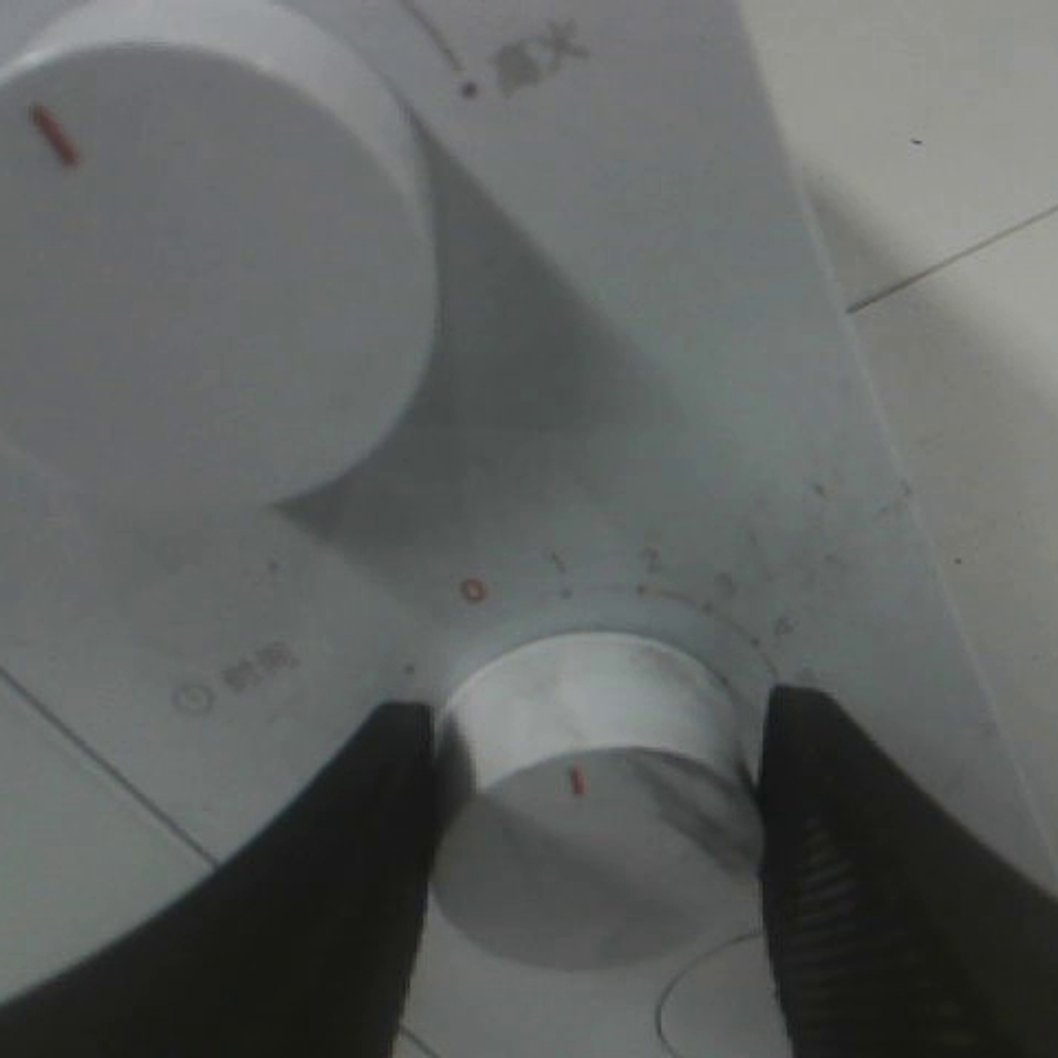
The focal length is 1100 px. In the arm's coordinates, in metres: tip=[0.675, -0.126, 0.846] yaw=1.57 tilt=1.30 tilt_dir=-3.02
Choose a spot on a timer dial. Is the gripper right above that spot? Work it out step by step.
Timer dial: pixel (585, 860)
Where the gripper would land: (591, 772)
Offset right in the picture ≈ -0.001 m
Offset up in the picture ≈ -0.011 m
Picture right, in the arm's axes = (cos(yaw), sin(yaw)) = (cos(1.57), sin(1.57)) = (0.001, 1.000)
Picture up, in the arm's axes = (-sin(yaw), cos(yaw)) = (-1.000, 0.001)
Move = offset right × picture right + offset up × picture up = -0.001 × (0.001, 1.000) + (-0.011) × (-1.000, 0.001) = (0.011, -0.001) m
Target = tip + move = (0.675, -0.126) + (0.011, -0.001) = (0.686, -0.127) m
Distance to move = √(0.011² + (-0.001)²) = 0.011 m
Lined up (within 0.02 m)? 0.011 < 0.02, so yes
